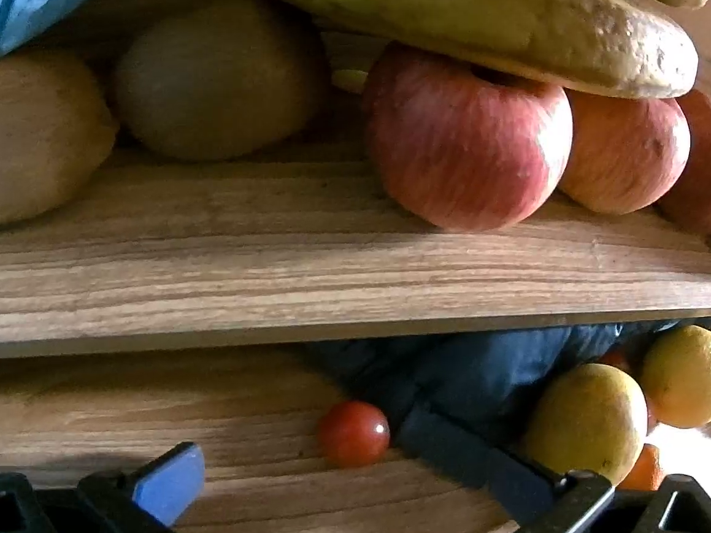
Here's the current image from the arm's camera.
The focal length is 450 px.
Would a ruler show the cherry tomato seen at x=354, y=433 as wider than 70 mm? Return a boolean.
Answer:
false
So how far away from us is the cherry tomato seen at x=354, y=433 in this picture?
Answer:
155 mm
